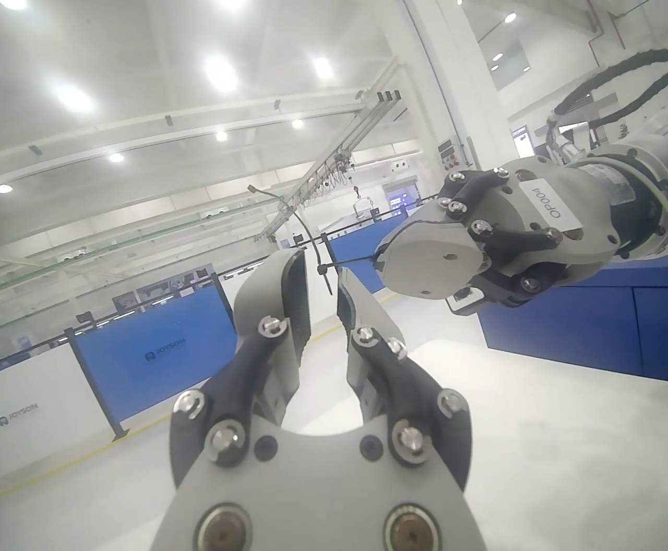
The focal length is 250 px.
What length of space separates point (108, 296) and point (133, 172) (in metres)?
2.390

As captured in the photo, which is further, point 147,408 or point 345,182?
point 345,182

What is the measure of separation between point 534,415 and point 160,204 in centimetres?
621.1

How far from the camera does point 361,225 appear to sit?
150.46 inches

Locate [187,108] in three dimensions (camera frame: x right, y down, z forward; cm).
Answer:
(-215.8, -262.0, 378.5)

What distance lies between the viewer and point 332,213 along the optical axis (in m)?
5.599

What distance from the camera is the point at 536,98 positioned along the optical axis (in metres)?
4.893

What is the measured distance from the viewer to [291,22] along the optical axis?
142.58 inches

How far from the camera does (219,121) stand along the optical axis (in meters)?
4.031

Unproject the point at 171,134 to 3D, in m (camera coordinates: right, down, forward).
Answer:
(-2.302, -2.116, 3.625)

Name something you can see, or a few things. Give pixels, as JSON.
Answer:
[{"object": "thin black zip tie", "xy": [305, 224]}]

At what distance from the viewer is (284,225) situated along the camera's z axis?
19.079 ft

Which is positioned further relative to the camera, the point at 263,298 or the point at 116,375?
the point at 116,375

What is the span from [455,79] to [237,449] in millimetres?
5299

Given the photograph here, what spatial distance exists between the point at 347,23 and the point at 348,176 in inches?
104.05

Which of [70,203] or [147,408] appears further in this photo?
[70,203]

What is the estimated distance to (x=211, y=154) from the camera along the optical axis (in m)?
4.944

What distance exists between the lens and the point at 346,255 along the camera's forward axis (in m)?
3.440
